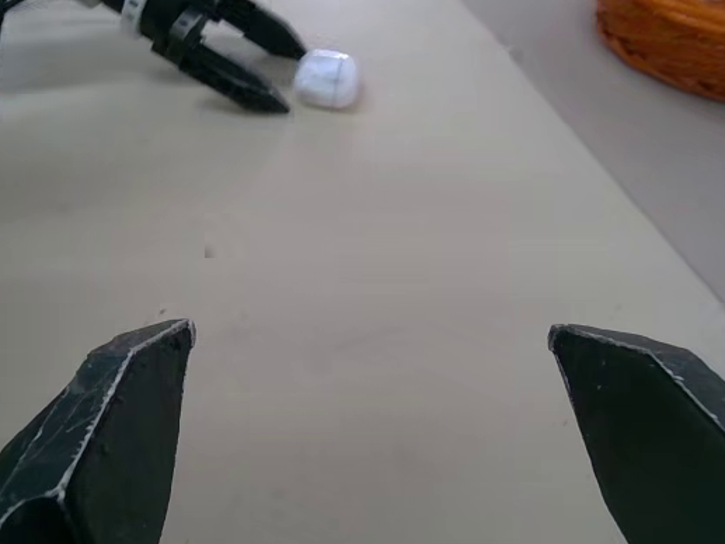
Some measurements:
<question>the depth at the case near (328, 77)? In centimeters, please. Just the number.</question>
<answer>36.8</answer>
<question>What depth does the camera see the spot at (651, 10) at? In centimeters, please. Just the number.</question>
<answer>40.3</answer>
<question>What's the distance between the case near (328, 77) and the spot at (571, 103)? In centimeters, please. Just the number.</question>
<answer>18.7</answer>
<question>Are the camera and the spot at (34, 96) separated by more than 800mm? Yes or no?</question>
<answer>No.</answer>
